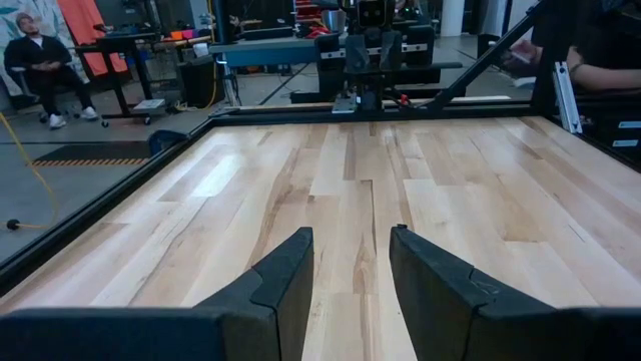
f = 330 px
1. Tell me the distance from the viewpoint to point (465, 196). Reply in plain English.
The distance from the camera to point (465, 196) comes out to 42.5cm.
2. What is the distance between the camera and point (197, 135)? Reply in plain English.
The distance between the lens and point (197, 135) is 69.7cm.
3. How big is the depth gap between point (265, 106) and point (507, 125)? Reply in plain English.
How much farther point (265, 106) is than point (507, 125) from the camera: 20.2cm.
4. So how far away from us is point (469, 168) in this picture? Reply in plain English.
The distance from the camera to point (469, 168) comes out to 48.9cm.
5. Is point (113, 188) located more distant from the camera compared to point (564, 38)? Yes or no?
No
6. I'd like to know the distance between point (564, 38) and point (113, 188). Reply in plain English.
A string stretched from point (564, 38) to point (113, 188) would measure 84.7cm.
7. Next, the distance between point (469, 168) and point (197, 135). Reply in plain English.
Point (197, 135) lies at a distance from point (469, 168) of about 53.9cm.
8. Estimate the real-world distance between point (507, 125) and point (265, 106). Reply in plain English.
The distance from point (507, 125) to point (265, 106) is 56.1cm.
